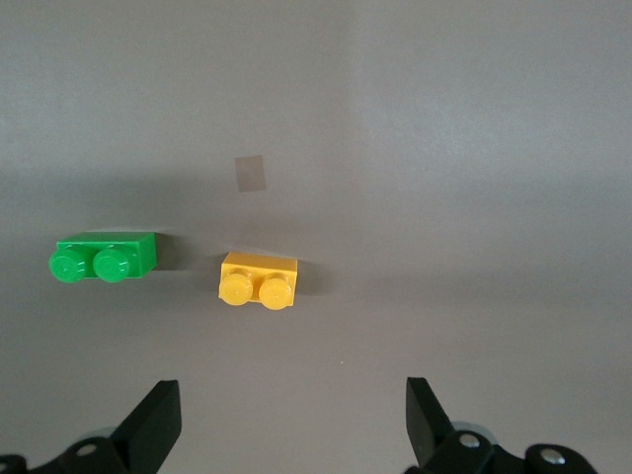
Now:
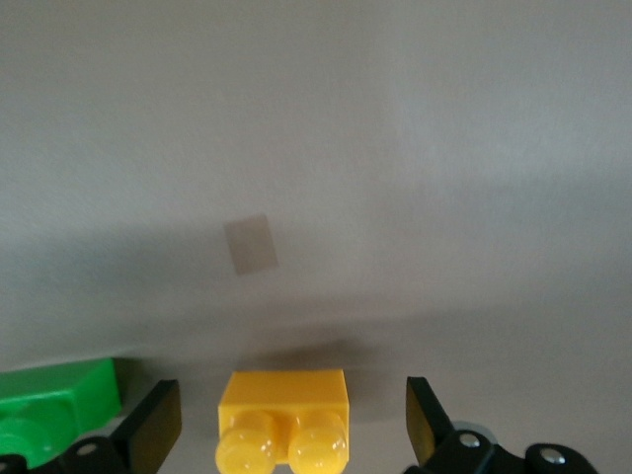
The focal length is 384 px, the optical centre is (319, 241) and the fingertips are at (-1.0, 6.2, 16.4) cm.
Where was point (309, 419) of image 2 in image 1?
[273, 276]
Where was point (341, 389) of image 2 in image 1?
[294, 266]
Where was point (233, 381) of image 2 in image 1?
[230, 254]
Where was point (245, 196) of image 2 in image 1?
[250, 142]
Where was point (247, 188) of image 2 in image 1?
[251, 137]
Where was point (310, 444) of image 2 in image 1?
[272, 286]
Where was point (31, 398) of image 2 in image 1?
[114, 243]
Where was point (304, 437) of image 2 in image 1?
[269, 283]
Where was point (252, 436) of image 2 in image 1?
[240, 278]
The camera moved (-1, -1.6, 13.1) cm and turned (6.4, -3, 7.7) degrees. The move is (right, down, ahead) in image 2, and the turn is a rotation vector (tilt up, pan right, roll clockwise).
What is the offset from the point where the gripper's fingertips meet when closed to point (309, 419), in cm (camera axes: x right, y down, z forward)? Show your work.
Match in image 1: (273, 276)
Lens distortion: small
Without the rotation = (273, 276) rotated by (-6.4, 3, -7.7) degrees = (301, 324)
Parallax in y = 324 - 419 = -95 px
Pixels from centre = 324 - 241 = 83 px
Depth = (focal length * move down - pixels from centre * move ahead) / parallax = (384 * (-1.6) - 83 * 13.1) / (-95) = (-614.4 - 1087.3) / (-95) = -1701.7 / (-95) = 17.9 cm
Right of the camera = (x - centre x) * depth / focal length = (309 - 319) * 17.9 / 384 = -0.5 cm
Down from the camera = (y - centre y) * depth / focal length = (419 - 241) * 17.9 / 384 = 8.3 cm
Offset = (right, down, depth) - fingertips = (-0.5, 8.3, 17.9) - (-1.0, 6.2, 16.4) = (0.5, 2.1, 1.5) cm
Between the fingers? no
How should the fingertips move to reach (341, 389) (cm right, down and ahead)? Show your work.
Match in image 1: (294, 266)
Lens distortion: small
Without the rotation = (294, 266) rotated by (-6.4, 3, -7.7) degrees = (320, 311)
Parallax in y = 311 - 389 = -78 px
Pixels from centre = 311 - 241 = 70 px
Depth = (focal length * move down - pixels from centre * move ahead) / parallax = (384 * (-1.6) - 70 * 13.1) / (-78) = (-614.4 - 917) / (-78) = -1531.4 / (-78) = 19.6 cm
Right of the camera = (x - centre x) * depth / focal length = (341 - 319) * 19.6 / 384 = 1.1 cm
Down from the camera = (y - centre y) * depth / focal length = (389 - 241) * 19.6 / 384 = 7.6 cm
Offset = (right, down, depth) - fingertips = (1.1, 7.6, 19.6) - (-1.0, 6.2, 16.4) = (2.1, 1.4, 3.2) cm
Between the fingers? no
